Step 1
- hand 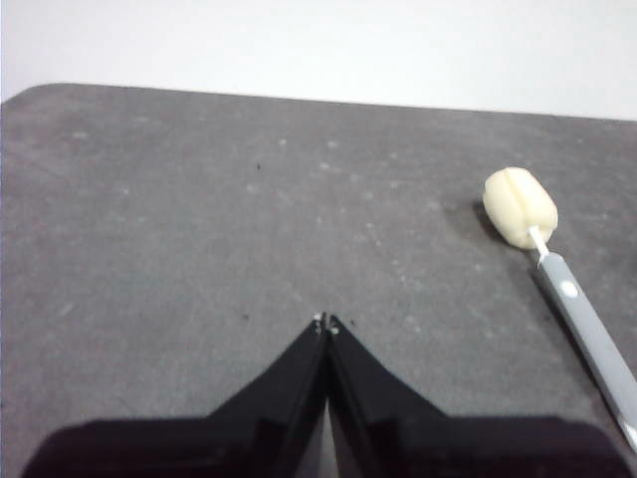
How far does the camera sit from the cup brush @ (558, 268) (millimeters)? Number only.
348
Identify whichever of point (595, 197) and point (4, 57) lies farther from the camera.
point (4, 57)
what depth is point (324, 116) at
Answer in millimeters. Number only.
671
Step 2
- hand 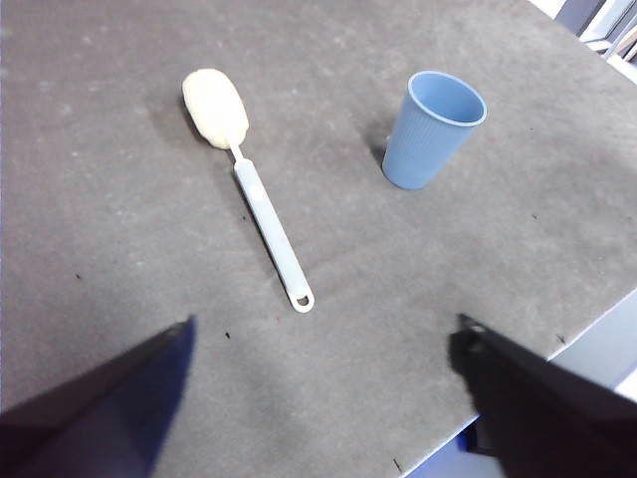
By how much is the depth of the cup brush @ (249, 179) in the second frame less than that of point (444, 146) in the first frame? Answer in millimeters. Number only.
186
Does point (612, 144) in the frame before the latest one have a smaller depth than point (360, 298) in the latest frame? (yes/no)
No.
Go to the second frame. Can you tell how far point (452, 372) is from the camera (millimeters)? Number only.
387
